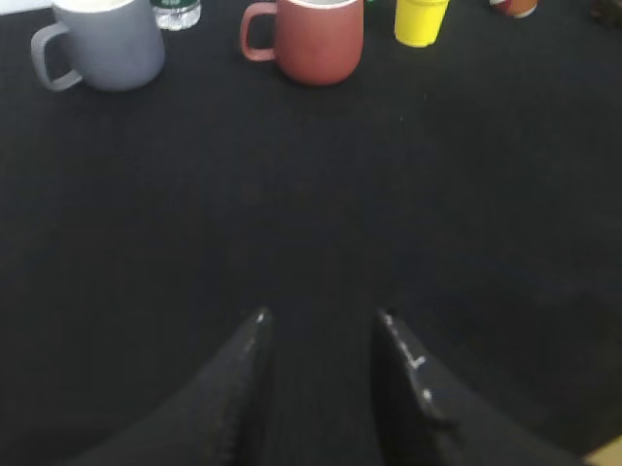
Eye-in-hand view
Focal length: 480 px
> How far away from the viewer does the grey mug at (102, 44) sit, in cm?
41.8
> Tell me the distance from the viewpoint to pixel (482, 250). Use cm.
35.3
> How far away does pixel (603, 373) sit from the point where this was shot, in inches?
11.7
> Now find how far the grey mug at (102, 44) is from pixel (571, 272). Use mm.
419
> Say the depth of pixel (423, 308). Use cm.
32.1
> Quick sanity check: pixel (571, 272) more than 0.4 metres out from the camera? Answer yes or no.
no
